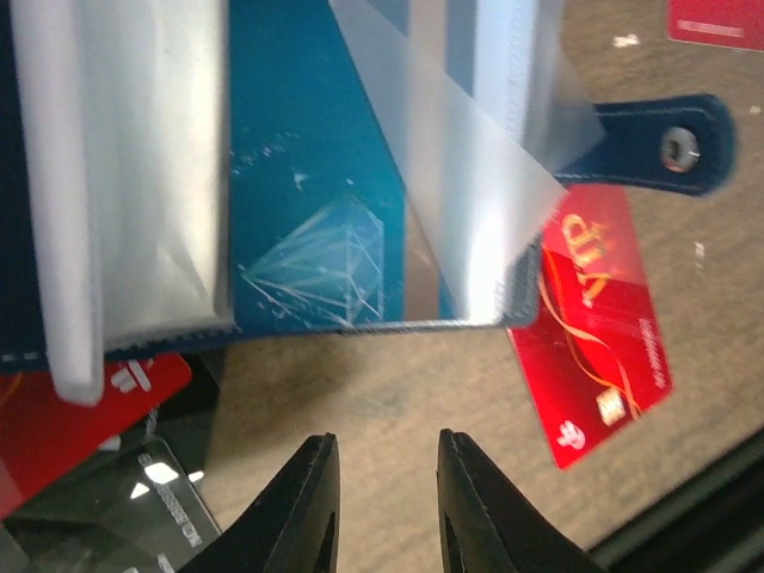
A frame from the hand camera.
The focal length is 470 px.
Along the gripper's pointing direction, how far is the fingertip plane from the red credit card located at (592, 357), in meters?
0.056 meters or so.

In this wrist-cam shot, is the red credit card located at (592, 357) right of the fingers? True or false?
true

